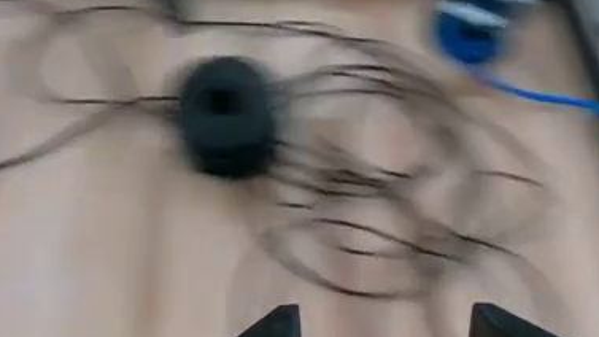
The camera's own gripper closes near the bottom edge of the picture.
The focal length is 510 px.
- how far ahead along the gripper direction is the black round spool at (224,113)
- It's 8.8 in.
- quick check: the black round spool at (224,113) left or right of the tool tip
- Left.
